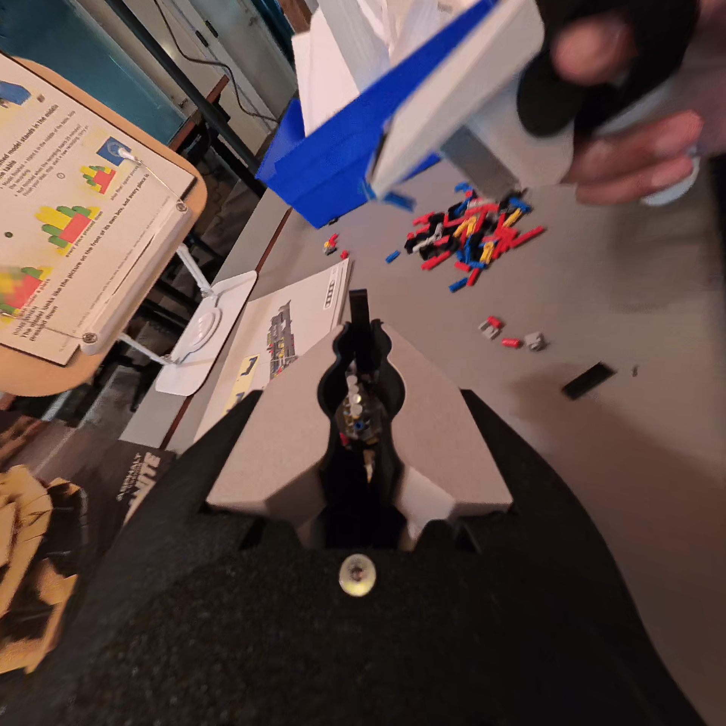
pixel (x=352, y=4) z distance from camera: 237 millimeters.
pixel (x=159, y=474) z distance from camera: 357 millimeters.
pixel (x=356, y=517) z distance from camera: 194 millimeters.
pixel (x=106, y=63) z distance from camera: 3124 millimeters.
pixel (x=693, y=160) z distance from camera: 141 millimeters.
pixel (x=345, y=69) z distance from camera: 395 millimeters.
